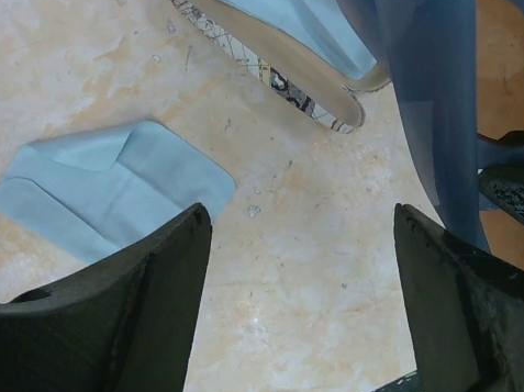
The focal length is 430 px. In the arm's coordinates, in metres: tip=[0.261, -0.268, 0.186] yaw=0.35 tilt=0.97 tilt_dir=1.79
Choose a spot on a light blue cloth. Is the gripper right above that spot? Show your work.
Light blue cloth: at (95, 190)
Where the gripper would land: (261, 206)
Offset right in the picture ~ -0.116 m
Offset up in the picture ~ 0.012 m
Picture right, in the arm's axes = (cos(yaw), sin(yaw)) = (cos(0.35), sin(0.35)) = (0.939, 0.343)
Picture up, in the arm's axes = (-sin(yaw), cos(yaw)) = (-0.343, 0.939)
Move = offset right * picture right + offset up * picture up = -0.116 * (0.939, 0.343) + 0.012 * (-0.343, 0.939) = (-0.113, -0.029) m
Goal = tip + move = (0.261, -0.268) + (-0.113, -0.029) = (0.148, -0.297) m
Length of the move = sqrt((-0.113)**2 + (-0.029)**2) = 0.117 m
Lined up (within 0.02 m)? 0.117 >= 0.02, so no
